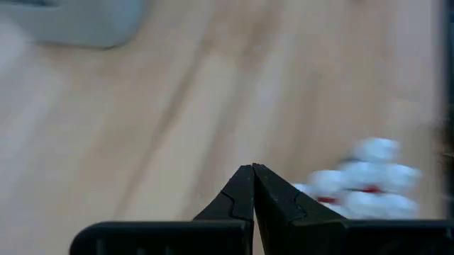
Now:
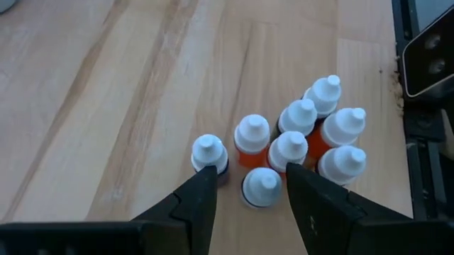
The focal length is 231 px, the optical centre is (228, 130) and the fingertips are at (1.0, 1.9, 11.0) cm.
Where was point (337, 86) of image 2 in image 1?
[389, 148]
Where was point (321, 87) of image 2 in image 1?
[375, 148]
